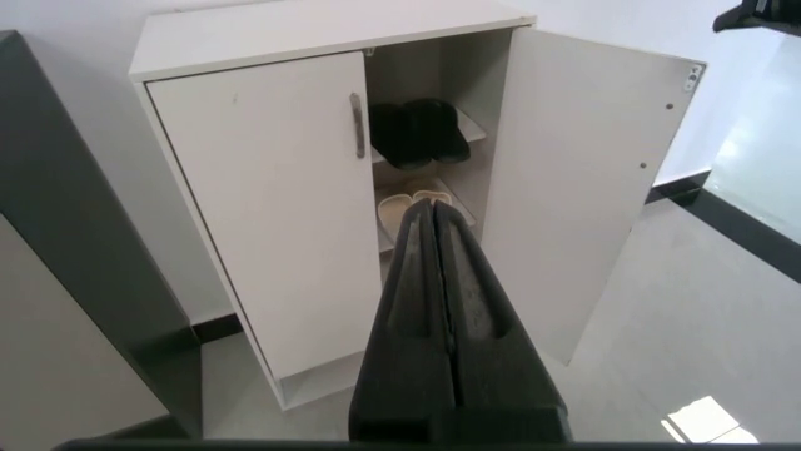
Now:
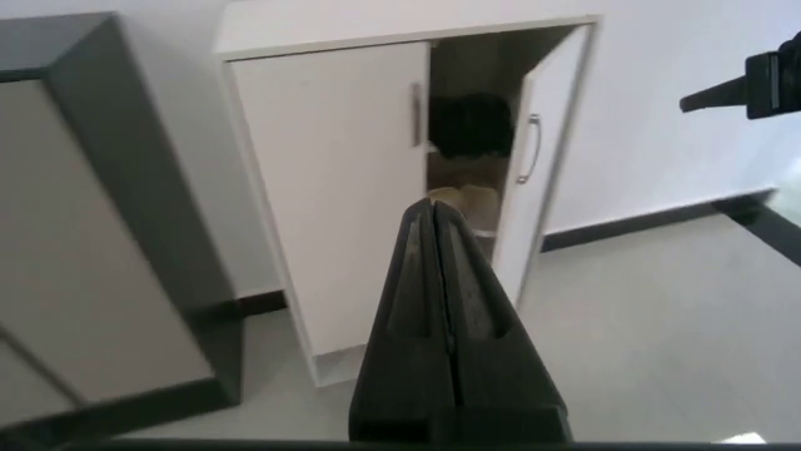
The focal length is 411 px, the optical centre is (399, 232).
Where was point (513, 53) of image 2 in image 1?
[454, 57]
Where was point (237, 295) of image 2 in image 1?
[190, 322]
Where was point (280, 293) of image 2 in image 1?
[235, 317]
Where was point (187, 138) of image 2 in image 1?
[118, 162]
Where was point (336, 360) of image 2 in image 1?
[301, 382]
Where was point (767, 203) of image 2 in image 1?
[705, 186]
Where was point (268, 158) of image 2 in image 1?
[203, 182]
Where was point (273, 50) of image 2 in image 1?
[196, 68]
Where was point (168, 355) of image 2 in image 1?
[114, 397]
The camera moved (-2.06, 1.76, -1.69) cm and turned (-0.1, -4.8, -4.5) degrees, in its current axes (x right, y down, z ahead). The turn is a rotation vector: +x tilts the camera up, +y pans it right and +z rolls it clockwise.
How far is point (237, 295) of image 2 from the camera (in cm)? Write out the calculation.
In image 1: (190, 322)
Lens distortion: small
Corrected for the turn = (190, 322) rotated by (0.1, 4.8, 4.5) degrees = (226, 303)
Disparity in x = 226 − 237 = -11 px
Pixels from centre = 226 − 399 = -173 px
Depth = (focal length × move right − pixels from centre × move ahead) / disparity = (411 × (-2.06) − (-173) × (-1.69)) / (-11) = (-846.66 − 292.37) / (-11) = -1139.03 / (-11) = 103.5 cm
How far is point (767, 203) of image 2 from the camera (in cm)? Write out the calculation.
In image 1: (705, 186)
Lens distortion: small
Corrected for the turn = (705, 186) rotated by (0.1, 4.8, 4.5) degrees = (765, 209)
Disparity in y = 209 − 203 = 6 px, too small to triangulate
Depth ≈ 135.6 cm
